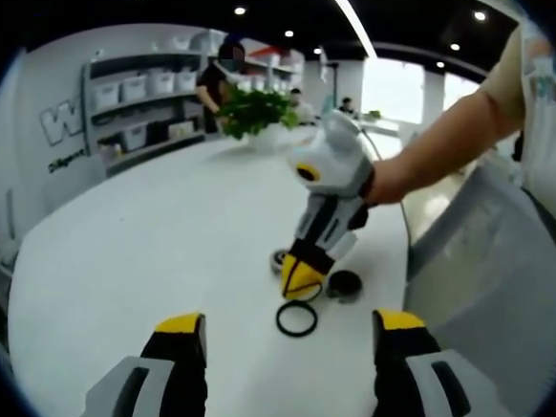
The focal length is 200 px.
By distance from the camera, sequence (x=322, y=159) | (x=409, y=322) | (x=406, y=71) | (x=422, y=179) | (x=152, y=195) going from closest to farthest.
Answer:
(x=409, y=322) → (x=322, y=159) → (x=422, y=179) → (x=152, y=195) → (x=406, y=71)

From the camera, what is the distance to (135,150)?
167.0cm

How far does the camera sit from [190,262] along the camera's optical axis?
0.927 ft

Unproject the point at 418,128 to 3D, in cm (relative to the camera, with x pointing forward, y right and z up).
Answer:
(384.7, 343.4, 203.4)

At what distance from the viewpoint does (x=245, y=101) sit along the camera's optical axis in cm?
75.7

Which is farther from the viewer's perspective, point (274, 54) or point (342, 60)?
point (342, 60)

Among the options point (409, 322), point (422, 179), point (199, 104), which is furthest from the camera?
point (199, 104)

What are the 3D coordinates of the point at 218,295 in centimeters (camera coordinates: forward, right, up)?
(23.2, -7.6, -10.8)

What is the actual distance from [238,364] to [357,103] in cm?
557.3

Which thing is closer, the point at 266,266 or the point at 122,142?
the point at 266,266

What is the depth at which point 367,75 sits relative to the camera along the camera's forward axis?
400.6cm

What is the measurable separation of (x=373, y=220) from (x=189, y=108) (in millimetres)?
2944

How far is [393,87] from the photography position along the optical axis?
3.81 metres

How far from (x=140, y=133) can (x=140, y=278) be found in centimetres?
219.2

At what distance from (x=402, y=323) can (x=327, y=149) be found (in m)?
0.15

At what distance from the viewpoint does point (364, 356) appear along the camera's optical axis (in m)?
0.15

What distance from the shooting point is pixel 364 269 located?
0.859ft

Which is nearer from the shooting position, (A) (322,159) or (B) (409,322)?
(B) (409,322)

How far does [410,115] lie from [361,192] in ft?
17.60

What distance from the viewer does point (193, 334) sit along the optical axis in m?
0.08

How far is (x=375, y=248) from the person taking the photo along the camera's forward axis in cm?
30.0

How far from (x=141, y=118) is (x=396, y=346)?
9.272ft

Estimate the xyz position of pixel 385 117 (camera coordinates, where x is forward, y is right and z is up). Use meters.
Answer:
(4.228, 2.665, 2.341)
